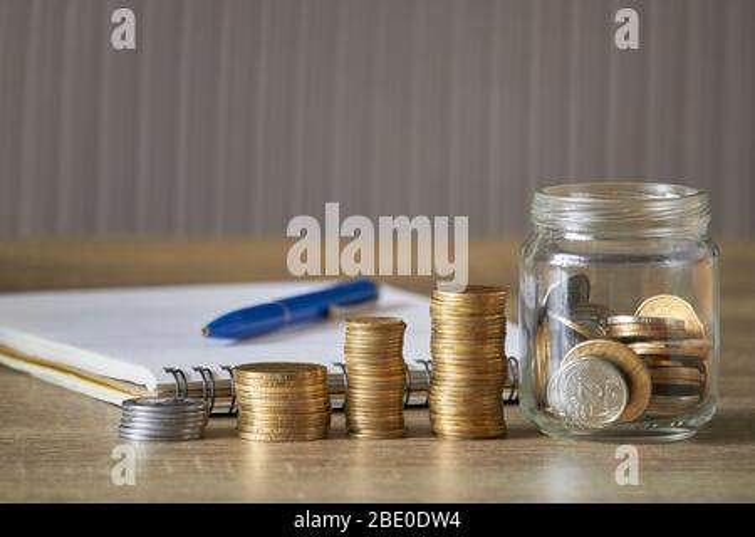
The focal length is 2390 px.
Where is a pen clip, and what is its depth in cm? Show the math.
Pixel: (351, 309)
Opposite edges: (328, 314), (376, 304)
Span in the image = √((376 - 328)² + (314 - 304)²) = 49 px
Physical span ≈ 1.8 cm
Depth = focal length · physical span / span in the image = 2390 · 1.8 / 49 = 87.8 cm
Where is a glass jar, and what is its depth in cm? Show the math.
Pixel: (619, 312)
Opposite edges: (619, 182), (619, 437)
Span in the image = 437 - 182 = 255 px
Physical span ≈ 7.3 cm
Depth = focal length · physical span / span in the image = 2390 · 7.3 / 255 = 68.4 cm
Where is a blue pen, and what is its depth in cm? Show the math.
Pixel: (291, 311)
Opposite edges: (202, 333), (376, 287)
Span in the image = √((376 - 202)² + (333 - 287)²) = 180 px
Physical span ≈ 6.3 cm
Depth = focal length · physical span / span in the image = 2390 · 6.3 / 180 = 83.7 cm
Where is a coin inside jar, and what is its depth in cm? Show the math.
Pixel: (624, 366)
Opposite edges: (586, 341), (648, 400)
Span in the image = √((648 - 586)² + (400 - 341)²) = 86 px
Physical span ≈ 2.4 cm
Depth = focal length · physical span / span in the image = 2390 · 2.4 / 86 = 66.7 cm
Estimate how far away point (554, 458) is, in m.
0.659
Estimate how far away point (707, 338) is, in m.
0.683
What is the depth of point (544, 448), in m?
0.673
